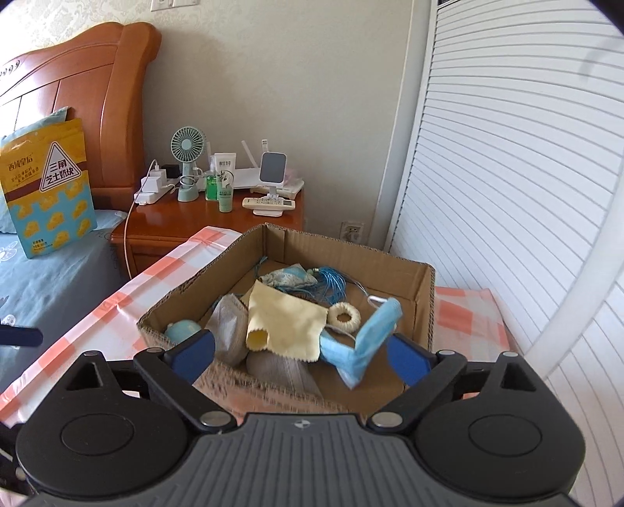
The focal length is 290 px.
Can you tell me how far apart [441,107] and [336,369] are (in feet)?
2.342

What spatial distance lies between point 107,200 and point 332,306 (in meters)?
0.774

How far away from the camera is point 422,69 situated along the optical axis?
697mm

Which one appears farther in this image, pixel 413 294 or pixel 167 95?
pixel 167 95

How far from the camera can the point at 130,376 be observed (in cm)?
7.3

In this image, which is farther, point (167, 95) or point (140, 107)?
point (167, 95)

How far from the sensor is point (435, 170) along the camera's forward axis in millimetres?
688

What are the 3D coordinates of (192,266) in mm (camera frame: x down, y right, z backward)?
(-1, -169, -429)

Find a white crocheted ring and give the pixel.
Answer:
(345, 316)

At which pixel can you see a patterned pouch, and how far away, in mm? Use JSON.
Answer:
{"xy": [286, 277], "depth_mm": 370}

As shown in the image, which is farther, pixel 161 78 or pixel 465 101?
pixel 161 78

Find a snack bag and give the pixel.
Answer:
(46, 187)

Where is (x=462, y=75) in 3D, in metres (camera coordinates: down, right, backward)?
(-0.457, 0.380, -0.498)

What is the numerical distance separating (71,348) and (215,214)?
50.2 cm

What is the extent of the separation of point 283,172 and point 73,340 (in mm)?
590

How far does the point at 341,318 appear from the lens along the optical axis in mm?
345

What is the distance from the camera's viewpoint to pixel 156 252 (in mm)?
616

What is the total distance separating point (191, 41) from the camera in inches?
25.82

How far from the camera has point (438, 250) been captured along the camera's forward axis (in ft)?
2.165

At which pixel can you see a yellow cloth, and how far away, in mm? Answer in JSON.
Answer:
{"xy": [284, 323], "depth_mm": 297}

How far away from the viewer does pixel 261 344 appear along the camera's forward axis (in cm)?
26.8

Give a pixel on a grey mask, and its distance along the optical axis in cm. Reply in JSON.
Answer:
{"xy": [230, 327], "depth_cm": 26.6}

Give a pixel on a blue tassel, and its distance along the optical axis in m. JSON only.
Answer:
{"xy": [331, 282], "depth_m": 0.396}
